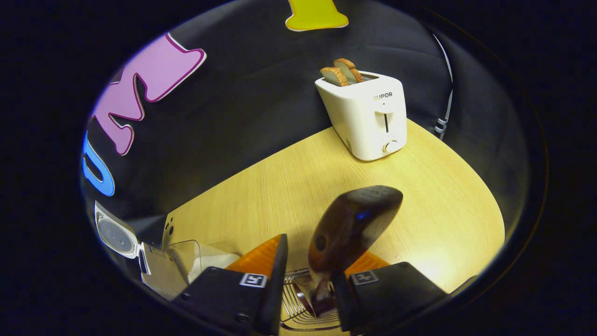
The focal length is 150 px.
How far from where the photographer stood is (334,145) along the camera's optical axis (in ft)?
1.165

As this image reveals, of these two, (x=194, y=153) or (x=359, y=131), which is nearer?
(x=359, y=131)

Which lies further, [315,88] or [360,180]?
[315,88]

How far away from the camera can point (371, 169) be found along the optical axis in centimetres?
26.8

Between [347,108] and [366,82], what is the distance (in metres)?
0.065

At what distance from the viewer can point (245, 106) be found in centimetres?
28.1

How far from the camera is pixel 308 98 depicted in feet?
1.054

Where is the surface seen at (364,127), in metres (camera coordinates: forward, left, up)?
(0.210, -0.101, 0.080)

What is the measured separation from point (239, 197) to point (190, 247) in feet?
0.662

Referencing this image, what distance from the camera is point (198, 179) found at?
40.0cm

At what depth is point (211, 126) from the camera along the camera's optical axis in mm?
284

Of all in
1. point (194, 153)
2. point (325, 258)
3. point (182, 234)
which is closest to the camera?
point (325, 258)

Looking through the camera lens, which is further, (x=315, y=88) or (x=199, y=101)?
(x=315, y=88)

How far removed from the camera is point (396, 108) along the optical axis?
0.587 feet

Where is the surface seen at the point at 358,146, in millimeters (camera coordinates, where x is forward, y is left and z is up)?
(252, -106, 53)

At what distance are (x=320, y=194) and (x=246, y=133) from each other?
0.238 metres

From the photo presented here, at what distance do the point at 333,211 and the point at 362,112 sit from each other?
189 mm

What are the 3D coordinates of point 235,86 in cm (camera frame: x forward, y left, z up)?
(23.4, 12.8, 19.4)

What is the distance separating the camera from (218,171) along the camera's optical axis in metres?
0.408

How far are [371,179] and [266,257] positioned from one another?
23.2 centimetres

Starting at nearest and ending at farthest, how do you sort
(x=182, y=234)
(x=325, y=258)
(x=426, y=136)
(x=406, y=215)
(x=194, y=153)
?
(x=325, y=258) < (x=406, y=215) < (x=426, y=136) < (x=194, y=153) < (x=182, y=234)

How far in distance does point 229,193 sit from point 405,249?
1.451 feet

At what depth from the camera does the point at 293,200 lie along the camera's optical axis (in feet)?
0.991
